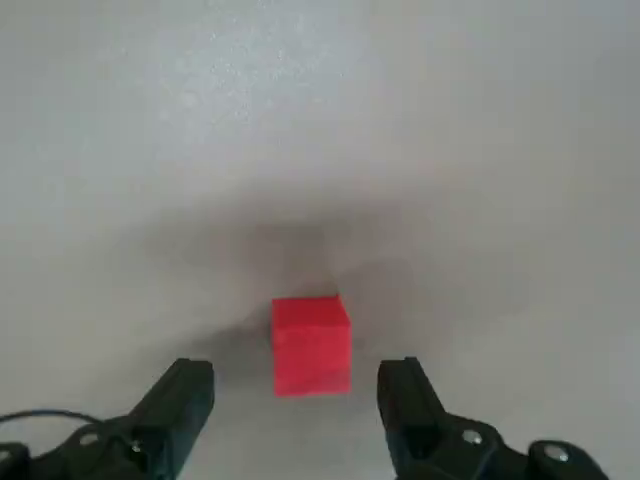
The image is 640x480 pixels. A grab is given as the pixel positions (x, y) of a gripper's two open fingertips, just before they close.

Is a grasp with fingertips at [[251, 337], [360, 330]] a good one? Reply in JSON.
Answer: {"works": true}

